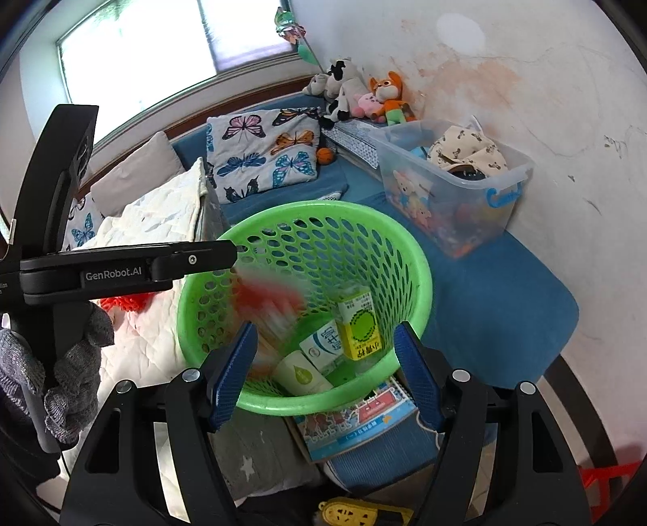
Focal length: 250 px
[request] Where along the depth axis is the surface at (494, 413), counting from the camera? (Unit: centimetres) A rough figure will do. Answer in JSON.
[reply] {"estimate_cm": 6}
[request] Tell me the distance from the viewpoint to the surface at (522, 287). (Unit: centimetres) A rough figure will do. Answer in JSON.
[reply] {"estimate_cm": 49}
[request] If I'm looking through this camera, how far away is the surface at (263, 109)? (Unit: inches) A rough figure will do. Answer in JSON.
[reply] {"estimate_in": 44}
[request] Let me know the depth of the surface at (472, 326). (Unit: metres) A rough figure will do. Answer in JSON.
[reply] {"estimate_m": 0.46}
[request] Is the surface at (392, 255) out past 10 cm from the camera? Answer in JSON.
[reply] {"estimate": true}
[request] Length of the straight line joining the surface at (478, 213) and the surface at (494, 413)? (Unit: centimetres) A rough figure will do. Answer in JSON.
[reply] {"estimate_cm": 56}
